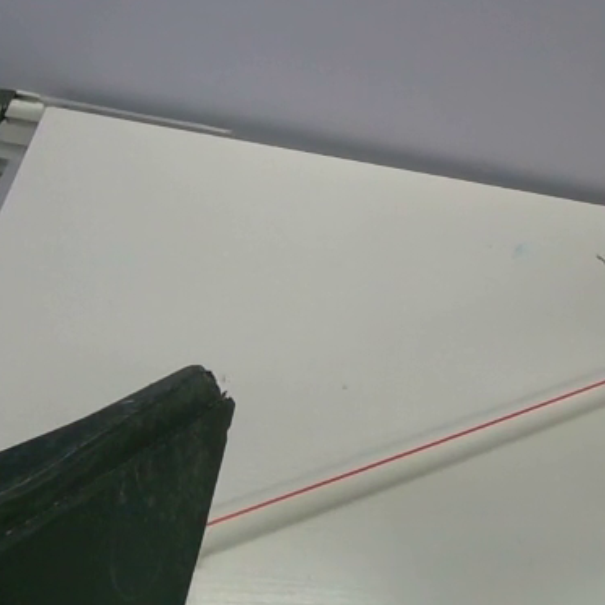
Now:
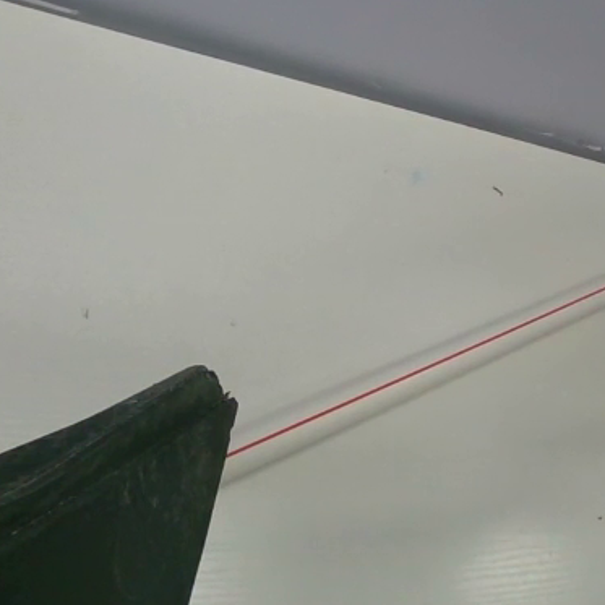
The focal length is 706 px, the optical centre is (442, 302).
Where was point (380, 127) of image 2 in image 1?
[485, 206]
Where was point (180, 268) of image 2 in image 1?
[302, 338]
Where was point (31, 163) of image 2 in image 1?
[189, 255]
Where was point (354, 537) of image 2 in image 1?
[445, 584]
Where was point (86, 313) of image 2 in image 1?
[224, 377]
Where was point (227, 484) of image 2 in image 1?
[332, 527]
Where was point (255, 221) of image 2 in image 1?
[368, 296]
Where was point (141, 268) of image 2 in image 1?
[270, 339]
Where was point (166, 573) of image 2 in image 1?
on the gripper
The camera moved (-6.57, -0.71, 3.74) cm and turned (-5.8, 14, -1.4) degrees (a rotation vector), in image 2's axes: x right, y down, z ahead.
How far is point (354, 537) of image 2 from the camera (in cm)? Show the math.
In image 1: (445, 584)
Lens distortion: small
With the camera's turn undone = (445, 584) rotated by (5.8, -14, 1.4) degrees = (266, 509)
Shift in x = 266 - 354 = -88 px
Pixels from centre = 266 - 442 = -176 px
Depth = (focal length × move right - pixels from centre × move ahead) / shift = (706 × (-6.57) - (-176) × 3.74) / (-88) = (-4638.42 - (-658.24)) / (-88) = -3980.18 / (-88) = 45.2 cm
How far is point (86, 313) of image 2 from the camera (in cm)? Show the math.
In image 1: (224, 377)
Lens distortion: small
With the camera's turn undone = (224, 377) rotated by (5.8, -14, 1.4) degrees = (16, 301)
Shift in x = 16 - 86 = -70 px
Pixels from centre = 16 - 442 = -426 px
Depth = (focal length × move right - pixels from centre × move ahead) / shift = (706 × (-6.57) - (-426) × 3.74) / (-70) = (-4638.42 - (-1593.24)) / (-70) = -3045.18 / (-70) = 43.5 cm
